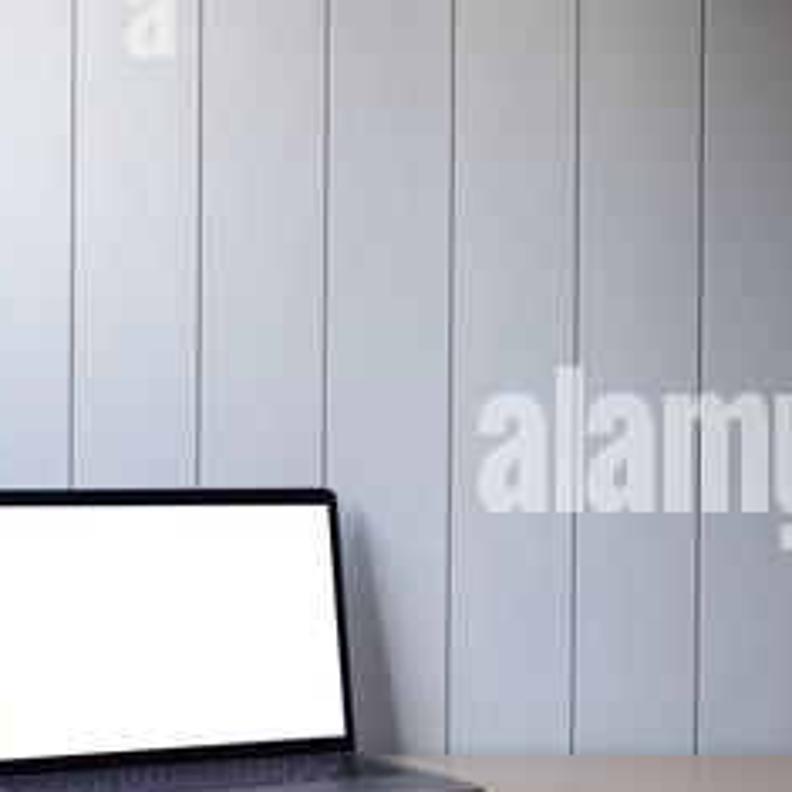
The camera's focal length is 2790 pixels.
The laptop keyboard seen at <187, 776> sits 207 cm from the camera.
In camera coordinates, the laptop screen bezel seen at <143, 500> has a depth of 216 cm.
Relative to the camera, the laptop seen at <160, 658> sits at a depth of 214 cm.
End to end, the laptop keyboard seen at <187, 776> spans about 29 cm.
